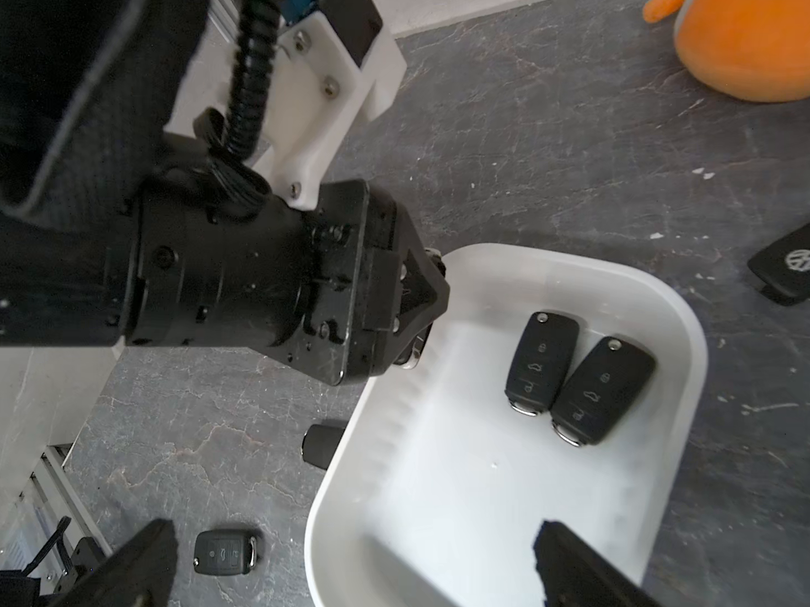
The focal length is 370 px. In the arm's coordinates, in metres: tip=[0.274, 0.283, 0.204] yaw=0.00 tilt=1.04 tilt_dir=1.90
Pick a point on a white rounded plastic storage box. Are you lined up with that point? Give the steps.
White rounded plastic storage box: pixel (448, 477)
Spot straight below the gripper: (502, 539)
Offset right in the image ≈ -0.032 m
Offset up in the image ≈ 0.037 m
Image right, in the arm's axes = (cos(yaw), sin(yaw)) = (cos(0.00), sin(0.00)) = (1.000, 0.000)
Image up, in the arm's axes = (-sin(yaw), cos(yaw)) = (0.000, 1.000)
Move = offset right × image right + offset up × image up = -0.032 × (1.000, 0.000) + 0.037 × (0.000, 1.000) = (-0.032, 0.037) m
New position = tip + move = (0.274, 0.283) + (-0.032, 0.037) = (0.242, 0.320) m
Distance to move = √((-0.032)² + 0.037²) = 0.049 m
Lined up (within 0.02 m)? 0.049 ≥ 0.02, so no
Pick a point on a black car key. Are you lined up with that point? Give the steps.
Black car key: pixel (606, 383)
Spot straight below the gripper: (502, 539)
Offset right in the image ≈ 0.078 m
Offset up in the image ≈ 0.080 m
Image right, in the arm's axes = (cos(yaw), sin(yaw)) = (cos(0.00), sin(0.00)) = (1.000, 0.000)
Image up, in the arm's axes = (-sin(yaw), cos(yaw)) = (0.000, 1.000)
Move = offset right × image right + offset up × image up = 0.078 × (1.000, 0.000) + 0.080 × (0.000, 1.000) = (0.078, 0.080) m
New position = tip + move = (0.274, 0.283) + (0.078, 0.080) = (0.352, 0.363) m
Distance to move = √(0.078² + 0.080²) = 0.112 m
Lined up (within 0.02 m)? 0.112 ≥ 0.02, so no
